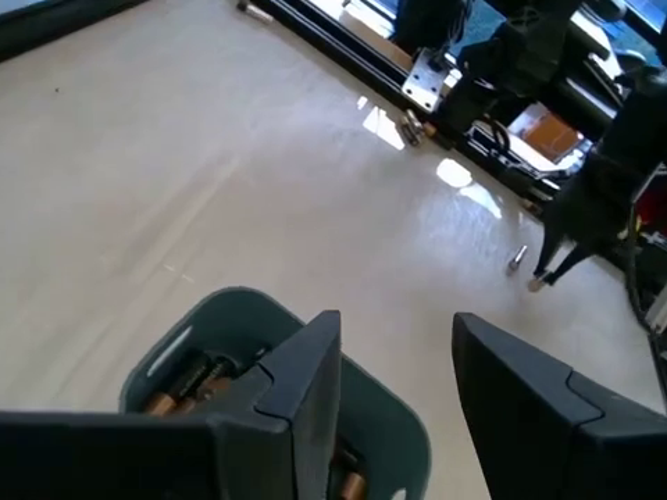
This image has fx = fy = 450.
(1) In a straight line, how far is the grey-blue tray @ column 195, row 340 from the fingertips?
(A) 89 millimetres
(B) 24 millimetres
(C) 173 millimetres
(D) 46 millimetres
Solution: (C)
